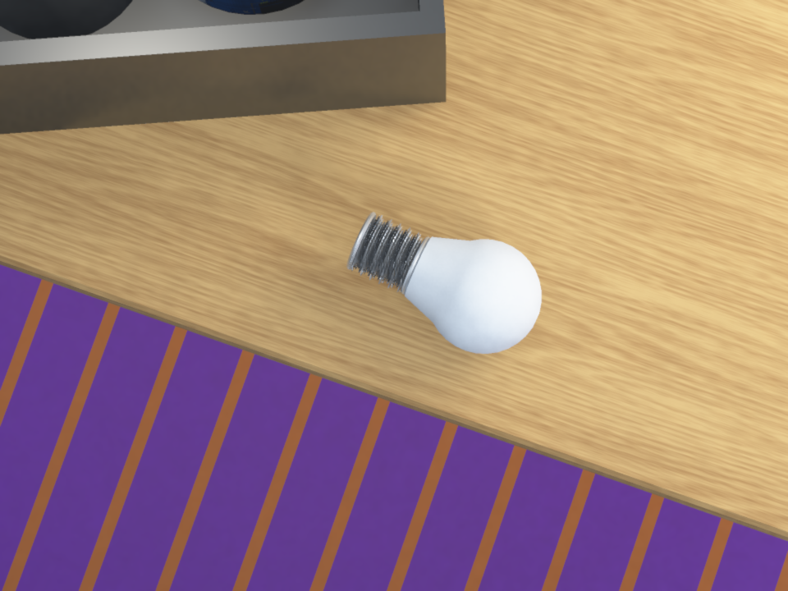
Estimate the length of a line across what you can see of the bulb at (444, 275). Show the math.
Actual span ~ 7.7 cm
Edge pixels: (359, 233), (534, 321)
Apparent span = sqrt((534 - 359)**2 + (321 - 233)**2) = 196 px
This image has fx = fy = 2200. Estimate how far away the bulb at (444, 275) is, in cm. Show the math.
Distance from the camera = focal length * actual span / apparent span = 2200 * 7.7 / 196 = 86.4 cm
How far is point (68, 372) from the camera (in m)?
1.706
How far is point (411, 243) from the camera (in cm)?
86.9
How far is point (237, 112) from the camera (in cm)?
89.5
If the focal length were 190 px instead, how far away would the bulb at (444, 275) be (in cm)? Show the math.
Distance from the camera = focal length * actual span / apparent span = 190 * 7.7 / 196 = 7.5 cm
